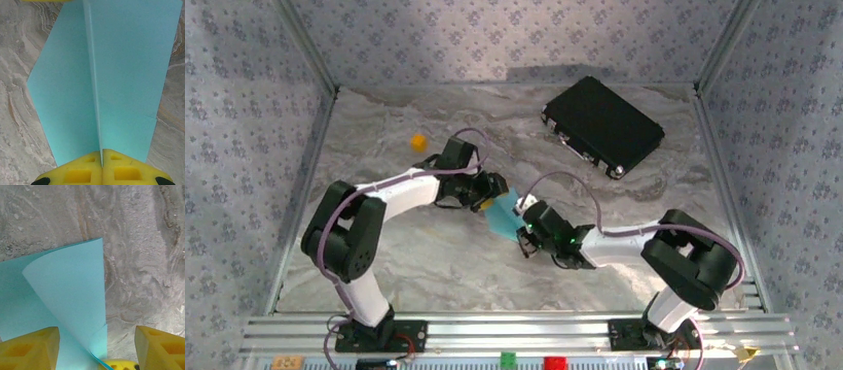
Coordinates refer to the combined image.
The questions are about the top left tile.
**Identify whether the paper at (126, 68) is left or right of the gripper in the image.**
right

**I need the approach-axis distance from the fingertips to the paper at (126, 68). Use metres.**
0.051 metres

